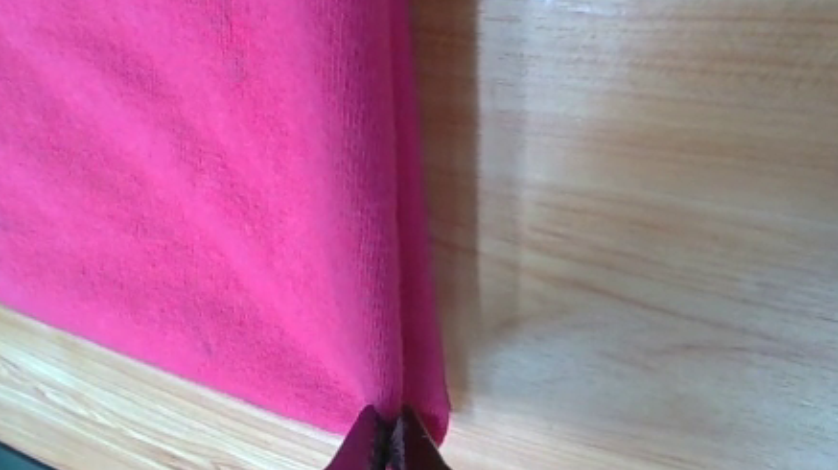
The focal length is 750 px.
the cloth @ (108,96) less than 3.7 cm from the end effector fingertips No
